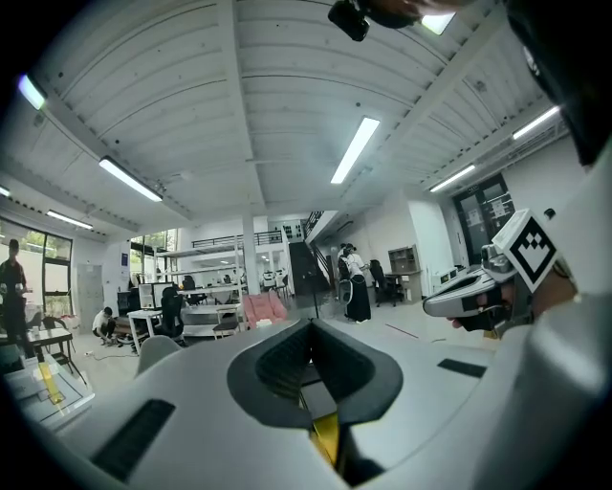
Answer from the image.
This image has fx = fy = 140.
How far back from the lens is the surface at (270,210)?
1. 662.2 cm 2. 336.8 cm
2.
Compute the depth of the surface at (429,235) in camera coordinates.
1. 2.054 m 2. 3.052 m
2.
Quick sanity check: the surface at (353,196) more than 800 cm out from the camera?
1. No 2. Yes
1.
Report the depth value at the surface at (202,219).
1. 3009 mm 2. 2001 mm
1.
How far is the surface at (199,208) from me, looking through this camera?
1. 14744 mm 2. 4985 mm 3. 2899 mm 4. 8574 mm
3.
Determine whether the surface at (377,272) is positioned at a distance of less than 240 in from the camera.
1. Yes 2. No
1.
